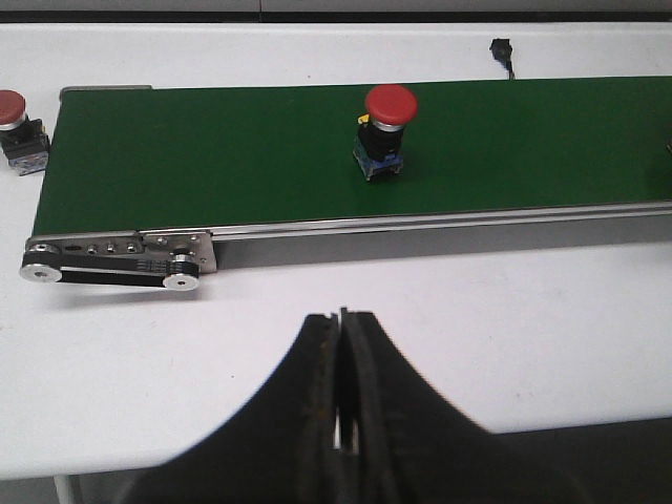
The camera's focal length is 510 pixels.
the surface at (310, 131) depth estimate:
44.6 cm
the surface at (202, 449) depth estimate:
6.6 cm
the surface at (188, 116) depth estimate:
44.7 cm
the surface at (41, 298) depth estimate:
42.4 cm
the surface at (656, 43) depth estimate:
65.3 cm
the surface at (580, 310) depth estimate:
45.1 cm
